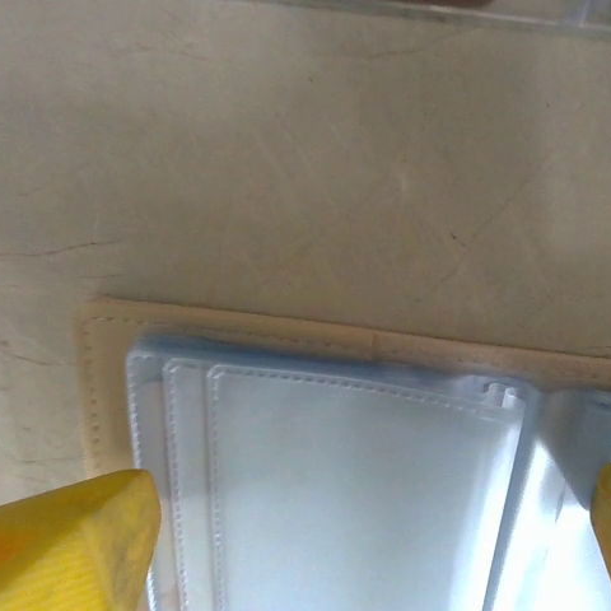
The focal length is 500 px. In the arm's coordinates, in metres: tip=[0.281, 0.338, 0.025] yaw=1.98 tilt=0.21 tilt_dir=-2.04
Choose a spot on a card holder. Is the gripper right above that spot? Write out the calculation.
Card holder: pixel (372, 483)
Going straight down, the gripper lands at: (378, 470)
Error right in the picture ≈ -0.002 m
Error up in the picture ≈ -0.004 m
Picture right, in the arm's axes = (cos(yaw), sin(yaw)) = (cos(1.98), sin(1.98)) = (-0.398, 0.917)
Picture up, in the arm's axes = (-sin(yaw), cos(yaw)) = (-0.917, -0.398)
Move = error right × picture right + error up × picture up = -0.002 × (-0.398, 0.917) + (-0.004) × (-0.917, -0.398) = (0.004, 0.000) m
New position = tip + move = (0.281, 0.338) + (0.004, 0.000) = (0.285, 0.338) m
Distance to move = √(0.004² + 0.000²) = 0.004 m
Lined up (within 0.02 m)? 0.004 < 0.02, so yes
